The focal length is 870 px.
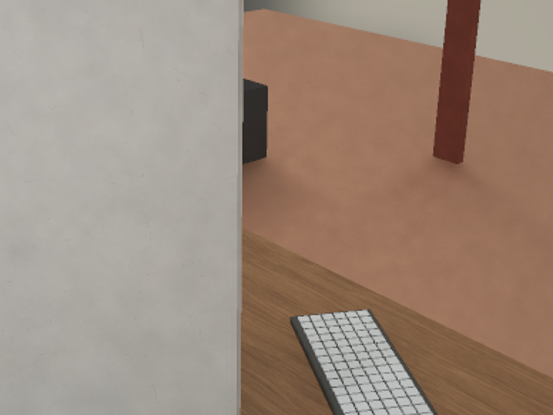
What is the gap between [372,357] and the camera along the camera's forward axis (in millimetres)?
1243

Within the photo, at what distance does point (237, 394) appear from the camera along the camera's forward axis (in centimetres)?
97.9

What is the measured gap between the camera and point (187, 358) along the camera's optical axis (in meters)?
0.949

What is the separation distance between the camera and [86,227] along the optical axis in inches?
34.46

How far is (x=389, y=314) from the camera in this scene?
4.554ft

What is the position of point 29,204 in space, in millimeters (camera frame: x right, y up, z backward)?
(-245, 3, -859)

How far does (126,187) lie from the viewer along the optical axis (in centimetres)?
86.3

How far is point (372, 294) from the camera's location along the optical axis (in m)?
1.447

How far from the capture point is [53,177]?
85.1 centimetres

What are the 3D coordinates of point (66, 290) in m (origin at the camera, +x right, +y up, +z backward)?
(-0.218, -0.086, -0.901)

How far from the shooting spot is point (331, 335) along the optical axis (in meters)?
1.298
